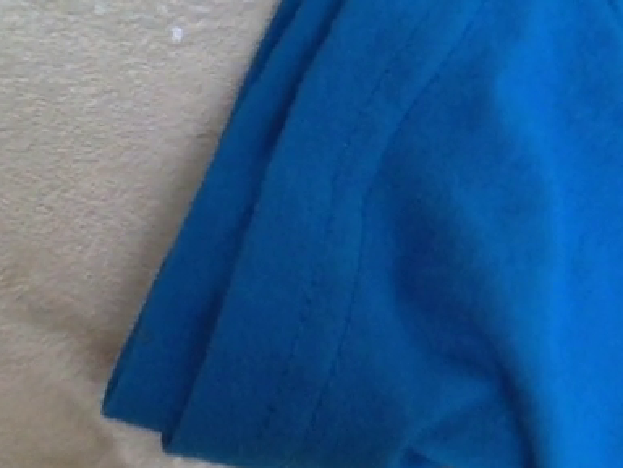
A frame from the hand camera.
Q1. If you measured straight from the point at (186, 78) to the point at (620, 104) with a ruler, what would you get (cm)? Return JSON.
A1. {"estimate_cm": 8.3}

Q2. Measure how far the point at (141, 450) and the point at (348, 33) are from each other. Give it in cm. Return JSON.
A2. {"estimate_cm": 7.2}

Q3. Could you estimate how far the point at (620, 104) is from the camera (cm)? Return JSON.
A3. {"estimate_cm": 12.5}

